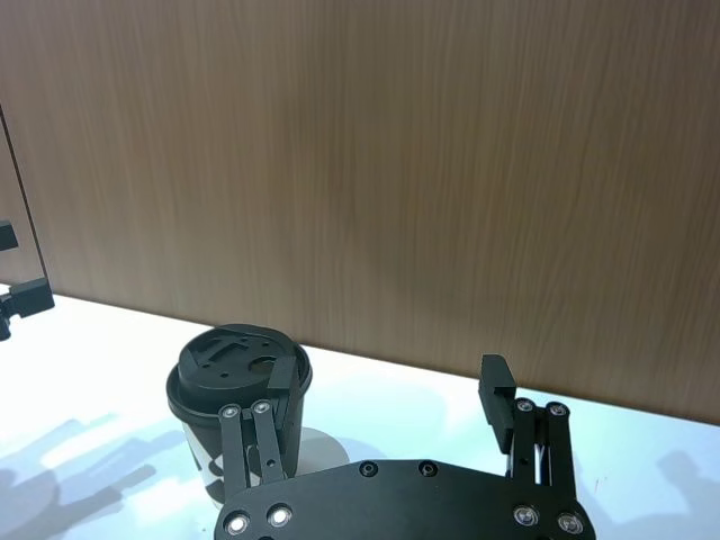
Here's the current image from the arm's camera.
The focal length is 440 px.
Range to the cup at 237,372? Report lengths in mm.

It's about 264 mm away.

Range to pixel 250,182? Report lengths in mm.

It's about 443 mm away.

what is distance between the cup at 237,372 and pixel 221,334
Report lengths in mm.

approx 48 mm

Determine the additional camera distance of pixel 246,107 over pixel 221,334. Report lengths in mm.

Roughly 111 mm.

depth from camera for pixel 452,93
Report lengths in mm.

Estimated at 352 mm.

